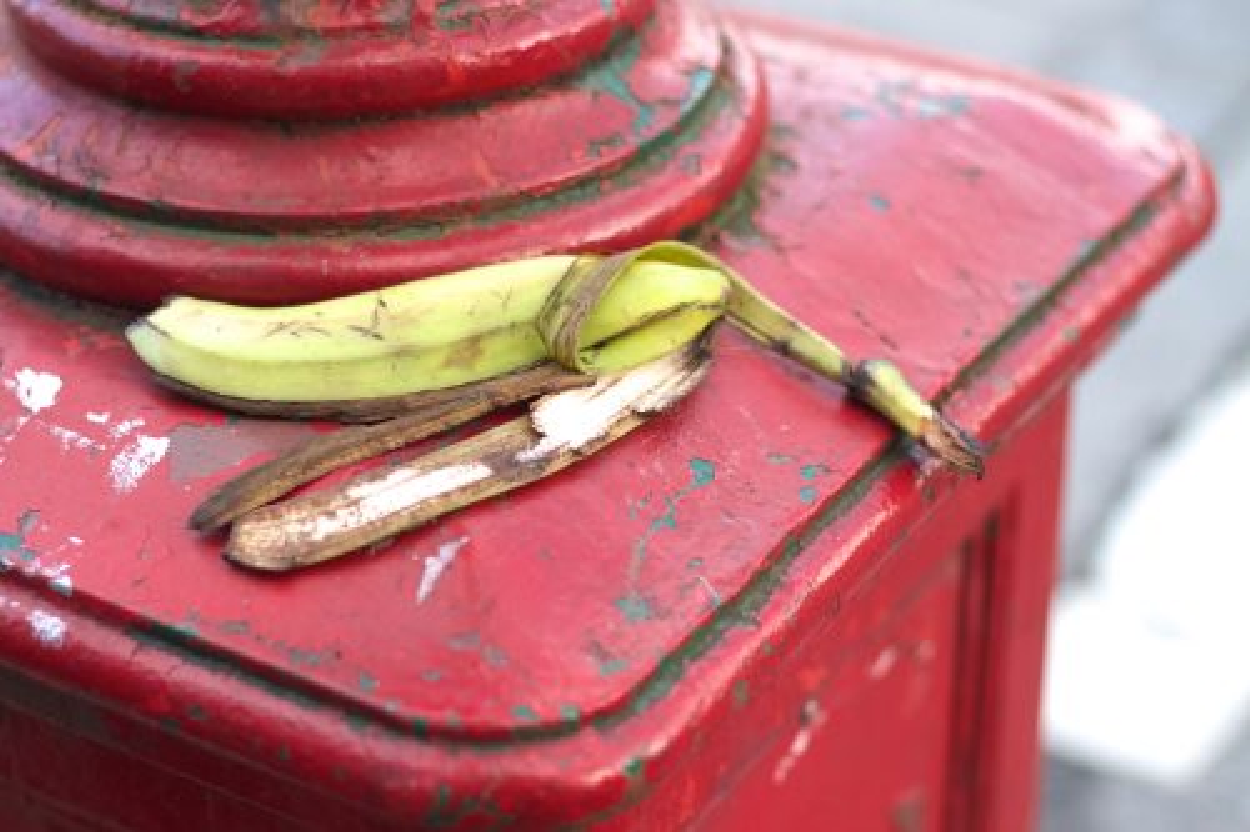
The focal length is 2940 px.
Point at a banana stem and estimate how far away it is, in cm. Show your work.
Pixel: (831, 358)
Edges: (641, 248), (981, 463)
Apparent size = √((981 - 641)² + (463 - 248)²) = 402 px
Actual size ≈ 9.0 cm
Distance from the camera = focal length · actual size / apparent size = 2940 · 9.0 / 402 = 65.8 cm
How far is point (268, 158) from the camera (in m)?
0.65
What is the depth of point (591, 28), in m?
0.68
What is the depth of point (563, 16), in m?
0.67
